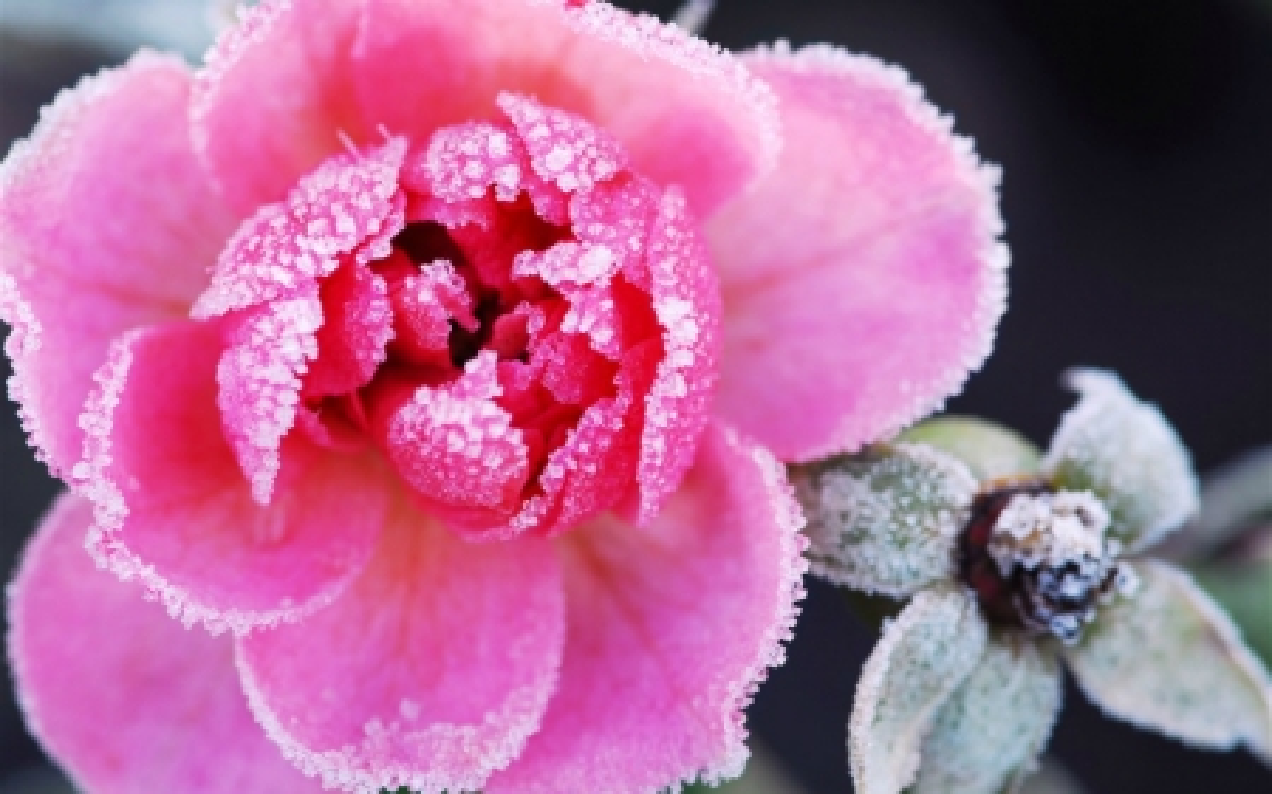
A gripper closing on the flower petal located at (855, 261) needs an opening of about 2 cm.
